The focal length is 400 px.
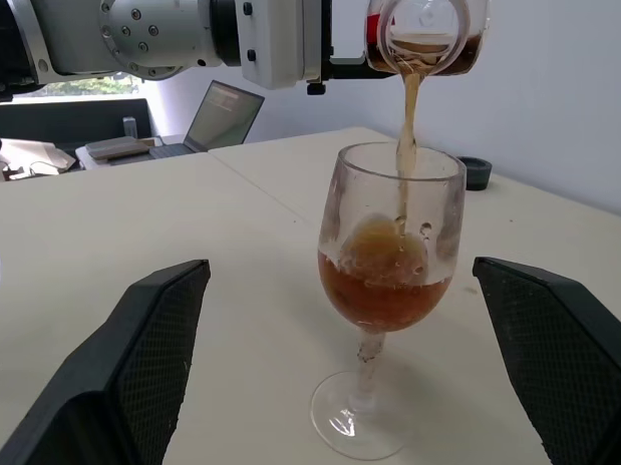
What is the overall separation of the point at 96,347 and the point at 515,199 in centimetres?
64.6

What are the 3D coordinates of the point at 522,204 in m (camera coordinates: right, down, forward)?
(0.310, -0.041, 0.586)

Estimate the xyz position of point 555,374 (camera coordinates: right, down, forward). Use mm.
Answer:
(45, 26, 73)

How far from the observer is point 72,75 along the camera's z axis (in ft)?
0.814

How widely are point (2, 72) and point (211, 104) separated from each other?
0.994 m

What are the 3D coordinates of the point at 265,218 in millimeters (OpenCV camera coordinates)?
(-58, -17, 508)

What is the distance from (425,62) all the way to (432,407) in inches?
8.49

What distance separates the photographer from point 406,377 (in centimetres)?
28.9

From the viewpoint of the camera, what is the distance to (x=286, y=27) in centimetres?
19.0

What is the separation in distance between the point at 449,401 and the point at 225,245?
0.908ft

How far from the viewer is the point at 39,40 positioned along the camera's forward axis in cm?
22.7

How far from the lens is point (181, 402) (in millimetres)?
79

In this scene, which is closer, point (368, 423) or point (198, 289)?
point (198, 289)

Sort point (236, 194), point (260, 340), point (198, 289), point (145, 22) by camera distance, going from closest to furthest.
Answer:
point (198, 289), point (145, 22), point (260, 340), point (236, 194)

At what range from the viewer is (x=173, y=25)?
0.232 meters

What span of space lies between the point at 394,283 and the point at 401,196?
42 millimetres

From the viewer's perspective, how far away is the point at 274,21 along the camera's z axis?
0.612 ft

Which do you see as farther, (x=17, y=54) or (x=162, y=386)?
(x=17, y=54)

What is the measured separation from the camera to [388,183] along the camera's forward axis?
172 mm

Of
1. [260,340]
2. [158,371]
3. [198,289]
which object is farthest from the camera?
[260,340]

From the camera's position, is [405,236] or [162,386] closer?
[162,386]

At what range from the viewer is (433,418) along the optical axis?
0.854ft

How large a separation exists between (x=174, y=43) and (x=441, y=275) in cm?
20.5
